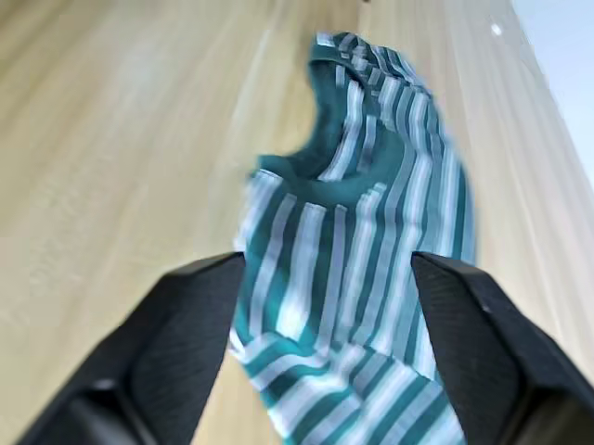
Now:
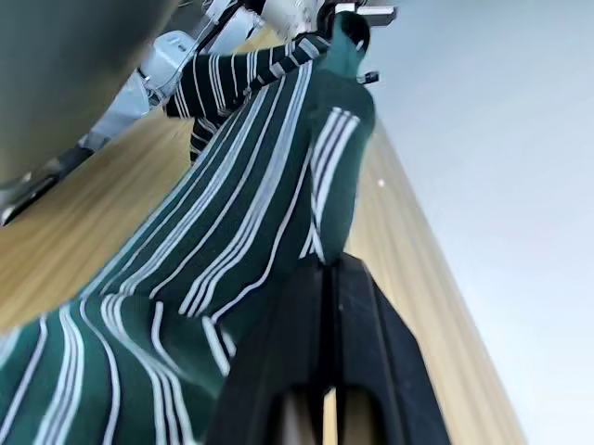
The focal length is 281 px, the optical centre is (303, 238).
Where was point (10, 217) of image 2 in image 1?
out of view
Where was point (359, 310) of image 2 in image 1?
on the gripper
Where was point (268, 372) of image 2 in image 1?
on the gripper
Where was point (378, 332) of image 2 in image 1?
on the gripper
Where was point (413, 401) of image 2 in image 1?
on the gripper
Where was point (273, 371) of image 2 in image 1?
on the gripper
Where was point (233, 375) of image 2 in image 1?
on the gripper
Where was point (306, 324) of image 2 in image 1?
on the gripper
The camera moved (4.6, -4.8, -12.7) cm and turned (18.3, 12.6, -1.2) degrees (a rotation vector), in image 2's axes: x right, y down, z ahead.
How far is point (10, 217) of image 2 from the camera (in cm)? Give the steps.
Match in image 1: out of view, so can't triangulate
Depth ≈ 25.1 cm
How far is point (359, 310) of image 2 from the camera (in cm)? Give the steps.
Match in image 1: it moves with the camera, so can't triangulate
Depth ≈ 6.7 cm
